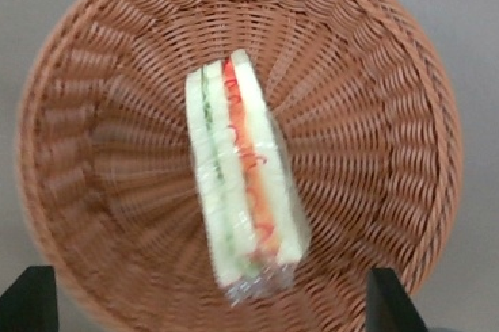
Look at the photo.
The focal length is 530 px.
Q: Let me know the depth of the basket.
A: 0.386 m
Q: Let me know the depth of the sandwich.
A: 0.295 m
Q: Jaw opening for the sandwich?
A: 0.054 m
